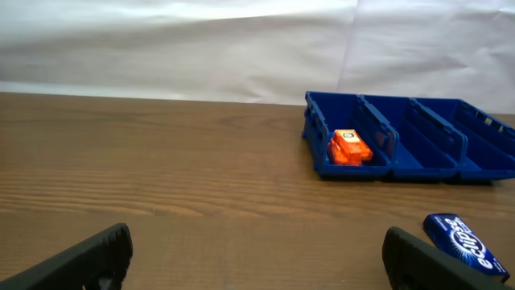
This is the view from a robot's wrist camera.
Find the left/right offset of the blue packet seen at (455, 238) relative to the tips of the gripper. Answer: right 20.9 cm
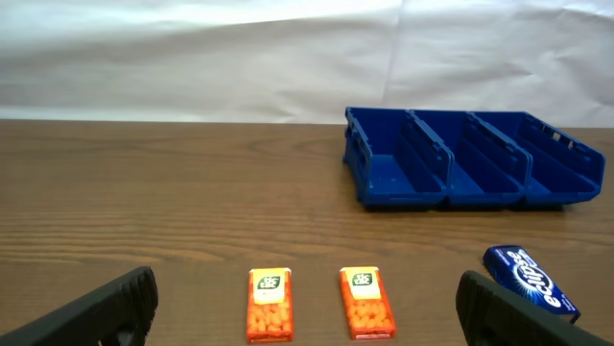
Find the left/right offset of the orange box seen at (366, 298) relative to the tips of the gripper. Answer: right 4.9 cm
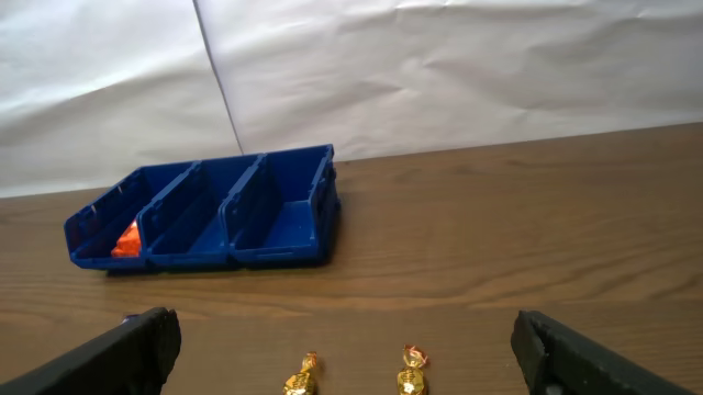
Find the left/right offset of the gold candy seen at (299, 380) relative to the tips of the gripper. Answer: left 3.9 cm
